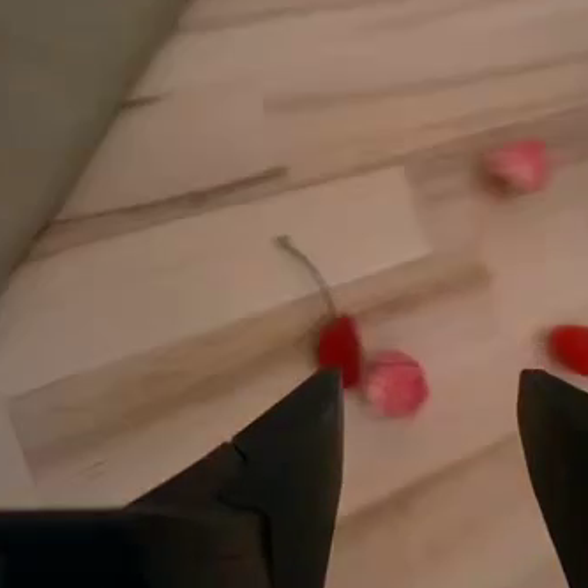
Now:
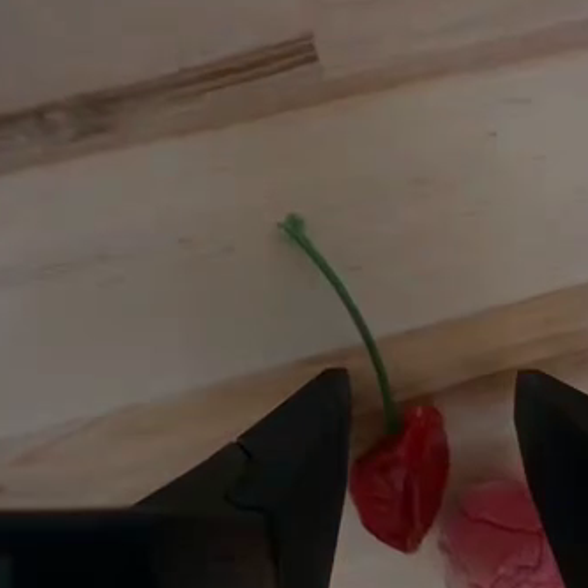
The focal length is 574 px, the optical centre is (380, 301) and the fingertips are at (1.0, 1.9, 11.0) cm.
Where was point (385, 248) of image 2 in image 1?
[323, 247]
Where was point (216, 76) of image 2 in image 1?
[246, 182]
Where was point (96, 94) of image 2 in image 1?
[198, 191]
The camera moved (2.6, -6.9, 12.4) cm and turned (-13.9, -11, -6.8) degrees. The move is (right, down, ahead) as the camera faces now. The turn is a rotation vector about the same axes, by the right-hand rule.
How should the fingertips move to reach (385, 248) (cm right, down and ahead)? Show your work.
In image 1: (323, 247)
Lens distortion: small
With the camera's turn undone = (323, 247) rotated by (13.9, 11, 6.8) degrees = (450, 100)
Disparity in y = 100 - 248 = -148 px
Pixels from centre = 100 - 301 = -201 px
Depth = (focal length * move down - pixels from centre * move ahead) / disparity = (574 * (-6.9) - (-201) * 12.4) / (-148) = (-3960.6 - (-2492.4)) / (-148) = -1468.2 / (-148) = 9.9 cm
Right of the camera = (x - centre x) * depth / focal length = (385 - 380) * 9.9 / 574 = 0.1 cm
Down from the camera = (y - centre y) * depth / focal length = (248 - 301) * 9.9 / 574 = -0.9 cm
From the fingertips = (right, down, depth) - fingertips = (0.1, -0.9, 9.9) - (1.0, 1.9, 11.0) = (-0.9, -2.8, -1.1) cm
Between the fingers? no
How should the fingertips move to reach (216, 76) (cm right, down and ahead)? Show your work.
In image 1: (246, 182)
Lens distortion: small
With the camera's turn undone = (246, 182) rotated by (13.9, 11, 6.8) degrees = (377, 21)
Disparity in x = 377 - 216 = 161 px
Pixels from centre = 377 - 380 = -3 px
Depth = (focal length * move right - pixels from centre * move ahead) / disparity = (574 * 2.6 - (-3) * 12.4) / 161 = (1492.4 - (-37.2)) / 161 = 1529.6 / 161 = 9.5 cm
Right of the camera = (x - centre x) * depth / focal length = (216 - 380) * 9.5 / 574 = -2.7 cm
Down from the camera = (y - centre y) * depth / focal length = (76 - 301) * 9.5 / 574 = -3.7 cm
From the fingertips = (right, down, depth) - fingertips = (-2.7, -3.7, 9.5) - (1.0, 1.9, 11.0) = (-3.7, -5.6, -1.5) cm
Between the fingers? no
